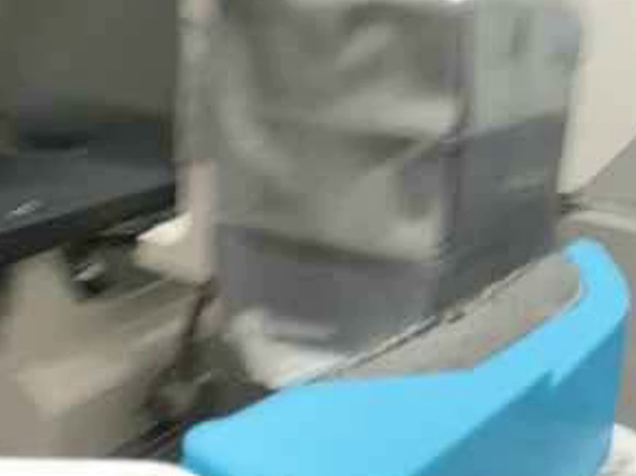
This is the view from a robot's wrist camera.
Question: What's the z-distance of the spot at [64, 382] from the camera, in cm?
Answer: Looks like 35.8 centimeters.

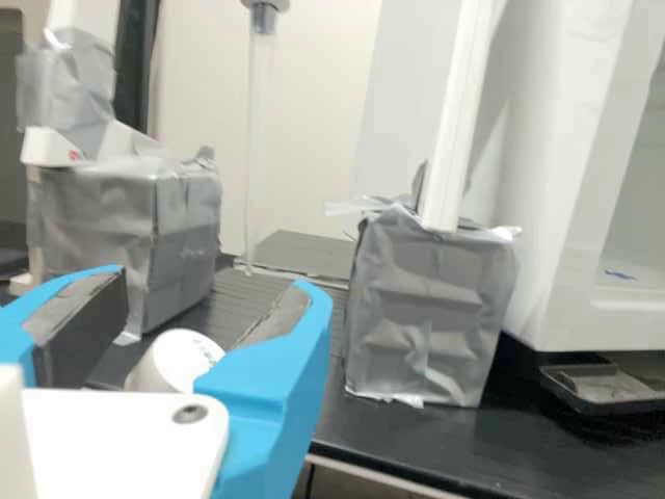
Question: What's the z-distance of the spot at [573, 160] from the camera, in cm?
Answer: Looks like 27.2 centimeters.

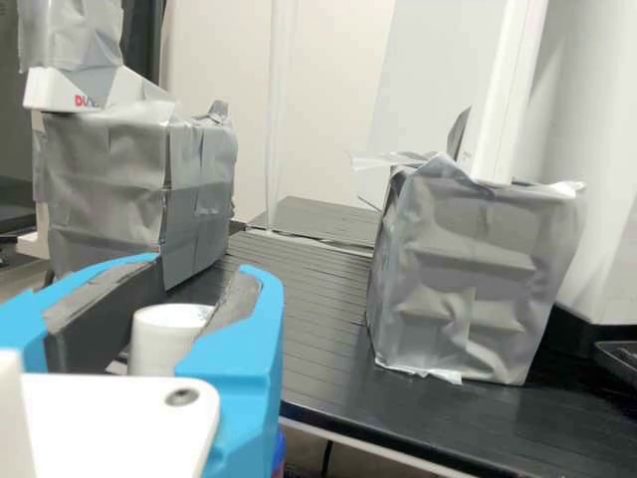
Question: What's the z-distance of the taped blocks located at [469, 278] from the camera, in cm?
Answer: Looks like 23.6 centimeters.

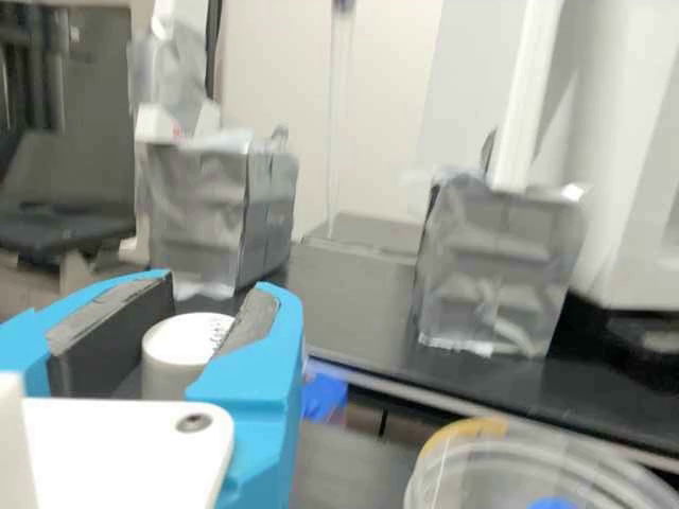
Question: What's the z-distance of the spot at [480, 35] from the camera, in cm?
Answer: Looks like 44.7 centimeters.

